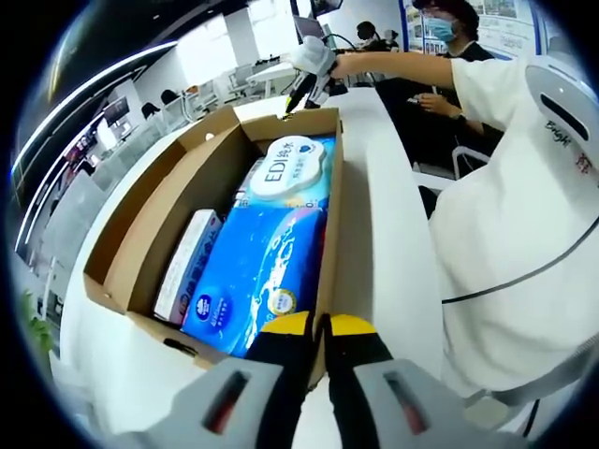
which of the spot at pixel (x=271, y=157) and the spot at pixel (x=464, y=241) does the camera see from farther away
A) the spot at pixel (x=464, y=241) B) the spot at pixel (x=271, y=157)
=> B)
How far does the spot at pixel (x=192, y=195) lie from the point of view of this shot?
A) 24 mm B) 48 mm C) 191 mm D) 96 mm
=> C)
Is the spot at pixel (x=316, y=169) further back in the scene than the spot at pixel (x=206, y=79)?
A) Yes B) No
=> B)
